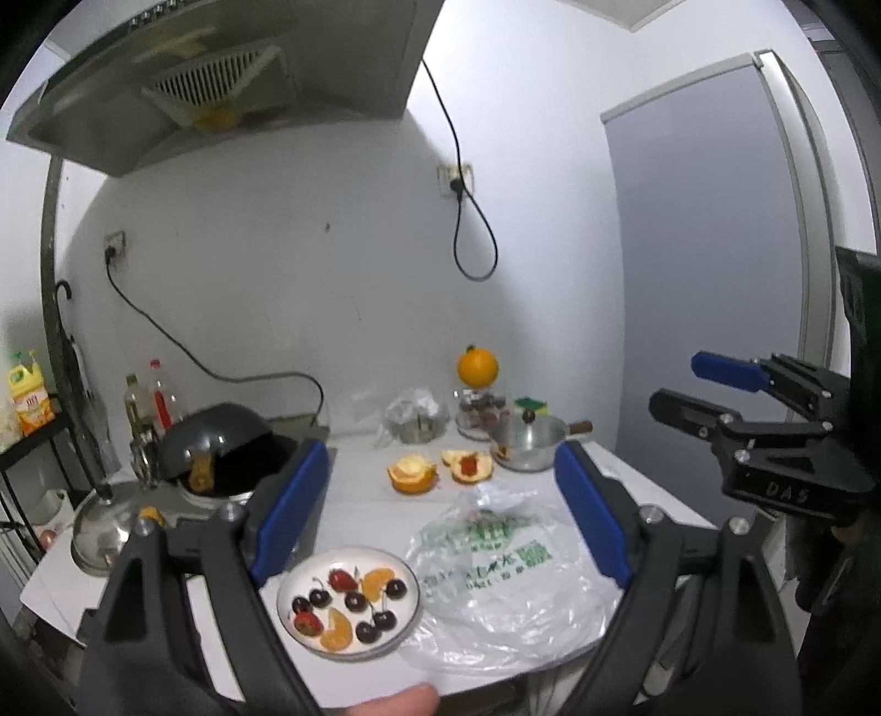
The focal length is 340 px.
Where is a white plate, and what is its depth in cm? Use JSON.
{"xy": [298, 582], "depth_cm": 35.3}
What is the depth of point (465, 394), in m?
0.796
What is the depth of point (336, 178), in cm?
73.3
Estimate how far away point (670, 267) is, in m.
0.578
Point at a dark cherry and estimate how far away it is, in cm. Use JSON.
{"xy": [365, 632], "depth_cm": 27.9}
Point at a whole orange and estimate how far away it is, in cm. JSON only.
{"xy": [478, 366], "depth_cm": 74.8}
